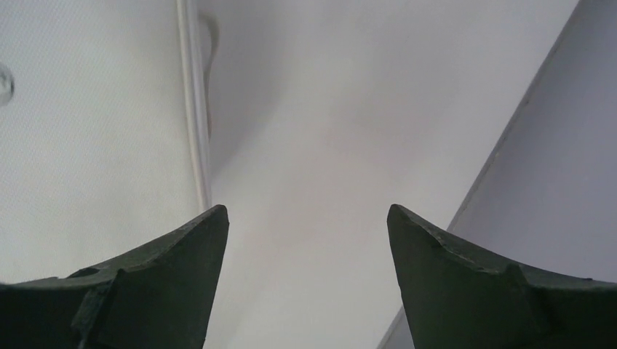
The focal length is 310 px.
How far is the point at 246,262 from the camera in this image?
313 millimetres

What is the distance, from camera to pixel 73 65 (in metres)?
0.233

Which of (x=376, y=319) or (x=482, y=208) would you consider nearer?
(x=376, y=319)

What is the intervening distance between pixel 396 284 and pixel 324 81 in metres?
0.257

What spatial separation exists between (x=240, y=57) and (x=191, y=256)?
21.3 centimetres

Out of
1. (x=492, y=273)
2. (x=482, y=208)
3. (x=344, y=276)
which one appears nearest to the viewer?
(x=492, y=273)

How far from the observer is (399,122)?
13.25 inches

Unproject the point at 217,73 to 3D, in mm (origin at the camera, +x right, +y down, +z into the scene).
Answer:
(-80, -87, 267)

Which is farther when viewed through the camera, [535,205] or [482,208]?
[482,208]

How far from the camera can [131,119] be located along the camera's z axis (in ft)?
0.830

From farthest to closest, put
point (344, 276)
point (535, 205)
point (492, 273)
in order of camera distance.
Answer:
point (535, 205) > point (344, 276) > point (492, 273)

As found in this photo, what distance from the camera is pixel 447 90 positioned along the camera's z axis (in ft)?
1.142

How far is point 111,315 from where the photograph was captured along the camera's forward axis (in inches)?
2.40

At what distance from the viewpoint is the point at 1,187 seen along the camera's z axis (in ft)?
0.768

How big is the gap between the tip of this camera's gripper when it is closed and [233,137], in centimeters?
15.8

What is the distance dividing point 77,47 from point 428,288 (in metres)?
0.283

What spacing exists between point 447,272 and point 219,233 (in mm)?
90

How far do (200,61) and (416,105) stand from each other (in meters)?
0.222

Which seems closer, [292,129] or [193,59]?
[193,59]

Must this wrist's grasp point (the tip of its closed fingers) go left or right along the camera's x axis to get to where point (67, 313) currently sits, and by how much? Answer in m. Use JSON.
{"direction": "left", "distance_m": 0.038}

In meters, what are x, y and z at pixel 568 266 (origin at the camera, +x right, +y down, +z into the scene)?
(0.273, 0.098, 0.329)

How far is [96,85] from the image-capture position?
24.0 centimetres

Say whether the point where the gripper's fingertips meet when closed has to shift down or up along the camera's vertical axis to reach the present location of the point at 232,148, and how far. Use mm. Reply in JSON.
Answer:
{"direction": "up", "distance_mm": 41}

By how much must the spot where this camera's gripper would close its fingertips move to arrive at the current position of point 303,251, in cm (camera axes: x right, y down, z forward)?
(-0.7, 6.4, 18.1)

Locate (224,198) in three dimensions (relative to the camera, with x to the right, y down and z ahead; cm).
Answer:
(-8.1, 2.2, 29.2)

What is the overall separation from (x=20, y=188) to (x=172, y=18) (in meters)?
0.177

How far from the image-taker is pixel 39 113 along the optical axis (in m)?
0.232
